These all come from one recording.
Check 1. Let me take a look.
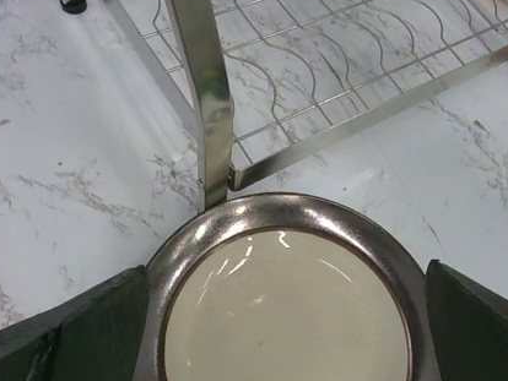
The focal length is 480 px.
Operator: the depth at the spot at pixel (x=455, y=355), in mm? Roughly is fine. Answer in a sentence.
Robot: Looking through the camera, the spot at pixel (x=455, y=355) is about 115 mm away.
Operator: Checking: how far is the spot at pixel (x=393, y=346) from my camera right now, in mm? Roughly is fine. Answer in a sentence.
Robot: Seen from the camera, the spot at pixel (x=393, y=346) lies at a depth of 350 mm.
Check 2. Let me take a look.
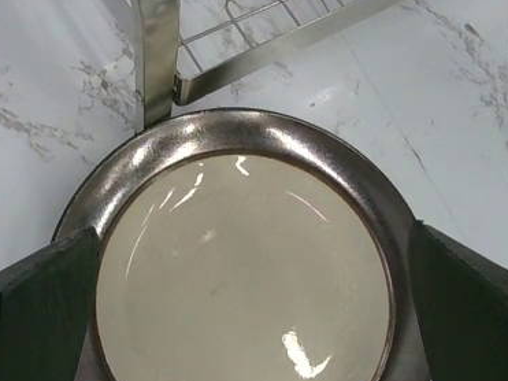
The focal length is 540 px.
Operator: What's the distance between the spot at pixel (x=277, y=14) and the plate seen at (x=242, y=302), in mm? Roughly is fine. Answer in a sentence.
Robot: The estimated distance from the plate seen at (x=242, y=302) to the spot at pixel (x=277, y=14) is 219 mm.
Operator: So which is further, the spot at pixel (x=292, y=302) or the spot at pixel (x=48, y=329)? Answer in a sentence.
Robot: Ranking the spot at pixel (x=292, y=302) and the spot at pixel (x=48, y=329) by depth, the farther comes out as the spot at pixel (x=292, y=302).
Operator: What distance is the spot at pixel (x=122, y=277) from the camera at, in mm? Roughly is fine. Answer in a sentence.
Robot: From where the picture was taken, the spot at pixel (x=122, y=277) is about 320 mm away.
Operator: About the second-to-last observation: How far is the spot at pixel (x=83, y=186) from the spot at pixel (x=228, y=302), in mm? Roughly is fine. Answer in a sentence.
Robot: As the crow flies, the spot at pixel (x=83, y=186) to the spot at pixel (x=228, y=302) is 148 mm.
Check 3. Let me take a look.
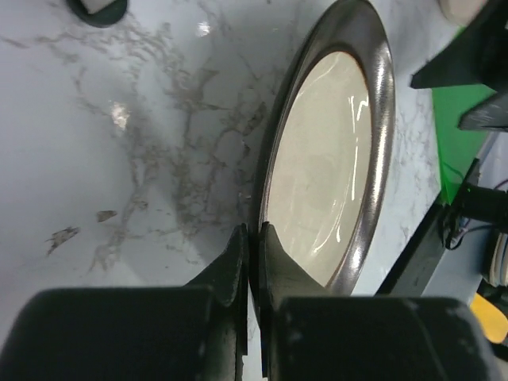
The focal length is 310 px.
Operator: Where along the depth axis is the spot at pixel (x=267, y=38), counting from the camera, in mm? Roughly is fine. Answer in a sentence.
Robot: The spot at pixel (x=267, y=38) lies at roughly 194 mm from the camera.
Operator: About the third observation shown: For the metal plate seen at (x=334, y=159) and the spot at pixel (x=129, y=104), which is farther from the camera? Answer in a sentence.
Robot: Out of the metal plate seen at (x=334, y=159) and the spot at pixel (x=129, y=104), the one further from the camera is the metal plate seen at (x=334, y=159).
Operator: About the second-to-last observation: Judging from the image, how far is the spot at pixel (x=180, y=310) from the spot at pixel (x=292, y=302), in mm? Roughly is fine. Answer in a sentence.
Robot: The 3D distance between the spot at pixel (x=180, y=310) and the spot at pixel (x=292, y=302) comes to 69 mm.
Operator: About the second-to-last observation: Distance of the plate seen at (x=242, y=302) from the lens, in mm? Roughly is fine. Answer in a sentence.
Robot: The image puts the plate seen at (x=242, y=302) at a depth of 329 mm.
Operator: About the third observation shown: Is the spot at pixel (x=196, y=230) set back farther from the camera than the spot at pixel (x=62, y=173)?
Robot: yes
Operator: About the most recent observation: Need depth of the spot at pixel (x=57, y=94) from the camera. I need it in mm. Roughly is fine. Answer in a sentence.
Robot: Judging by eye, the spot at pixel (x=57, y=94) is 125 mm from the camera.
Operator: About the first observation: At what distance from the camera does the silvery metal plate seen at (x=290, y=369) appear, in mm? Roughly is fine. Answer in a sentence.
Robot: The distance from the camera to the silvery metal plate seen at (x=290, y=369) is 339 mm.
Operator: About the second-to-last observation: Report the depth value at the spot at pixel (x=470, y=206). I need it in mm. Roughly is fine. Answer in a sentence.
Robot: The camera sees the spot at pixel (x=470, y=206) at a depth of 381 mm.
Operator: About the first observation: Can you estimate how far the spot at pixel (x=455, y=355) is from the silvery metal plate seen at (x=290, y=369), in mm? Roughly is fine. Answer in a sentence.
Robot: The direct distance between the silvery metal plate seen at (x=290, y=369) and the spot at pixel (x=455, y=355) works out to 241 mm.
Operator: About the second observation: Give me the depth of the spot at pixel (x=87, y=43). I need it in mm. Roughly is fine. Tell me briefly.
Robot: The spot at pixel (x=87, y=43) sits 369 mm from the camera.
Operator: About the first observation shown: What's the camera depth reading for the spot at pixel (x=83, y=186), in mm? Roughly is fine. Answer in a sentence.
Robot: The spot at pixel (x=83, y=186) is at a depth of 393 mm.
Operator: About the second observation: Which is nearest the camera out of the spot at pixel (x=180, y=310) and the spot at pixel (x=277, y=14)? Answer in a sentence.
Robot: Comparing the spot at pixel (x=180, y=310) with the spot at pixel (x=277, y=14), the nearer to the camera is the spot at pixel (x=180, y=310).
